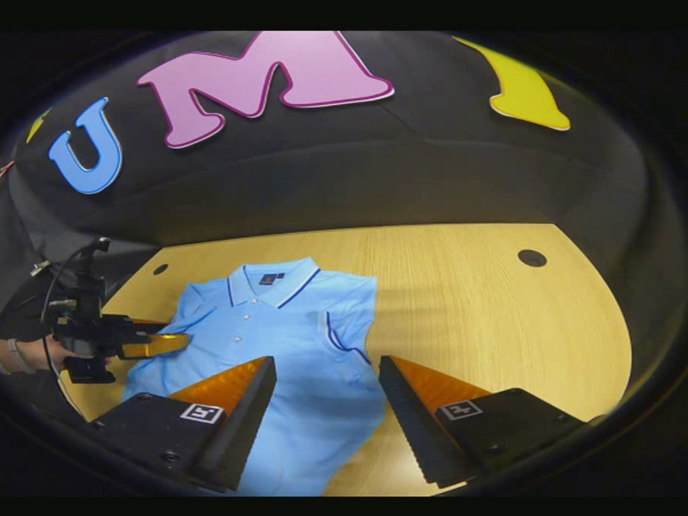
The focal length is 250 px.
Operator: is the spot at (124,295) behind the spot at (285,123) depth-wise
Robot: yes
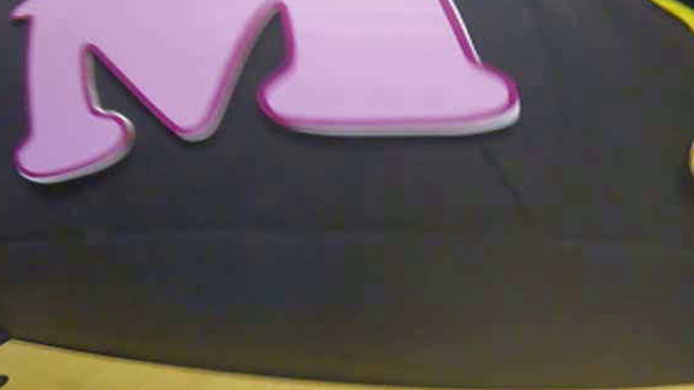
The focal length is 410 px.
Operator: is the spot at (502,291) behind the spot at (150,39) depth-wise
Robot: yes
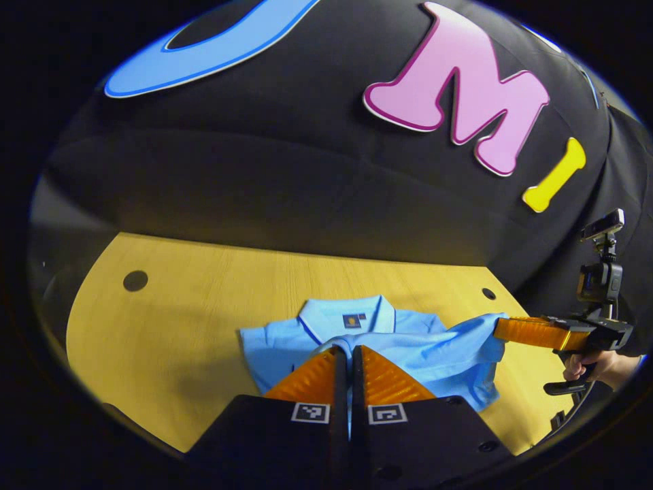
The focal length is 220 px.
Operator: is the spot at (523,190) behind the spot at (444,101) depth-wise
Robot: yes
